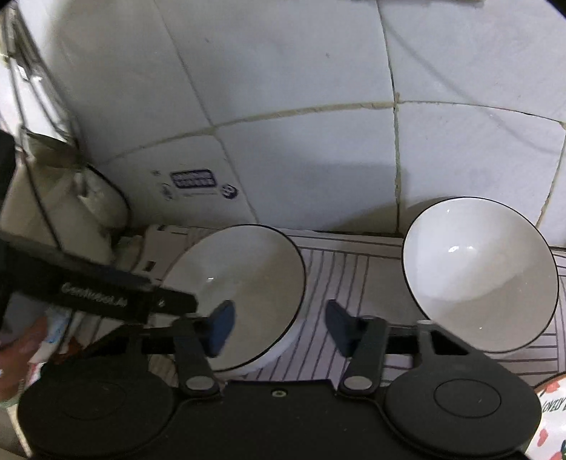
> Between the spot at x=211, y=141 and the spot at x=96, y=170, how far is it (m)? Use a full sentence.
Taking depth into account, the spot at x=96, y=170 and the spot at x=211, y=141 are 0.223 meters apart.
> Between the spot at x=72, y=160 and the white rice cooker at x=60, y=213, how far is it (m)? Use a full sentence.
Taking depth into account, the white rice cooker at x=60, y=213 and the spot at x=72, y=160 are 0.066 meters apart.
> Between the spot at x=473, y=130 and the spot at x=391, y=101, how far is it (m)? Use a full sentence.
Taking depth into account, the spot at x=391, y=101 and the spot at x=473, y=130 are 0.066 meters apart.
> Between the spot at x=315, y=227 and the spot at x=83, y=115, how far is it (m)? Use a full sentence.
Taking depth into account, the spot at x=83, y=115 and the spot at x=315, y=227 are 0.325 meters apart.
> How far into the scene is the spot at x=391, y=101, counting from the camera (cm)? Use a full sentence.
Seen from the camera, the spot at x=391, y=101 lies at a depth of 15.9 centimeters.
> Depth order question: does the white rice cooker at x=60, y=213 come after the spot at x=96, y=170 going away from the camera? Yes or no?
no
